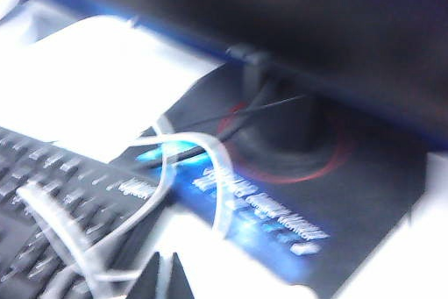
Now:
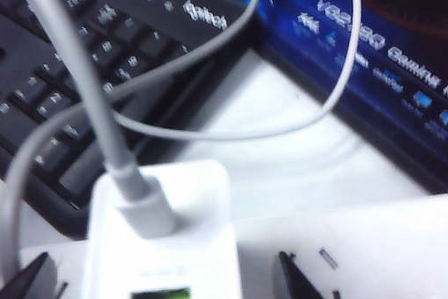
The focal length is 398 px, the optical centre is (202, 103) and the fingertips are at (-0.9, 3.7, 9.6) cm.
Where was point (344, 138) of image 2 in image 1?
[239, 254]
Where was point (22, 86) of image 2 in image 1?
[15, 261]
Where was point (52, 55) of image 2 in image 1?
[33, 236]
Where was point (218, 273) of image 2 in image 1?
out of view
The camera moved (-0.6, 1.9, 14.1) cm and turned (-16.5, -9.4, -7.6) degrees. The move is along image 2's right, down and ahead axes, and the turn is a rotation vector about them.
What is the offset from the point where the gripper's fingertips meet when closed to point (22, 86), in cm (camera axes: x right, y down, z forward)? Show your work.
Match in image 1: (15, 261)
Lens distortion: small
Corrected for the turn = (15, 261) rotated by (16.5, 9.4, 7.6) degrees = (88, 115)
Disparity in x = 88 - 22 = 66 px
Pixels from centre = 88 - 202 = -114 px
Depth = (focal length × move right - pixels from centre × move ahead) / disparity = (398 × (-0.6) - (-114) × 14.1) / 66 = (-238.8 - (-1607.4)) / 66 = 1368.6 / 66 = 20.7 cm
Right of the camera = (x - centre x) × depth / focal length = (22 - 202) × 20.7 / 398 = -9.4 cm
Down from the camera = (y - centre y) × depth / focal length = (86 - 103) × 20.7 / 398 = -0.9 cm
From the fingertips = (right, down, depth) - fingertips = (-9.4, -0.9, 20.7) - (-0.9, 3.7, 9.6) = (-8.5, -4.6, 11.1) cm
Between the fingers? no
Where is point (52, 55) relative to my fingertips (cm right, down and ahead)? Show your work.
Match in image 1: (33, 236)
Lens distortion: small
Corrected for the turn = (33, 236) rotated by (16.5, 9.4, 7.6) degrees = (104, 96)
Disparity in x = 104 - 52 = 52 px
Pixels from centre = 104 - 202 = -98 px
Depth = (focal length × move right - pixels from centre × move ahead) / disparity = (398 × (-0.6) - (-98) × 14.1) / 52 = (-238.8 - (-1381.8)) / 52 = 1143 / 52 = 22.0 cm
Right of the camera = (x - centre x) × depth / focal length = (52 - 202) × 22.0 / 398 = -8.3 cm
Down from the camera = (y - centre y) × depth / focal length = (55 - 103) × 22.0 / 398 = -2.7 cm
From the fingertips = (right, down, depth) - fingertips = (-8.3, -2.7, 22.0) - (-0.9, 3.7, 9.6) = (-7.4, -6.4, 12.4) cm
Between the fingers? no
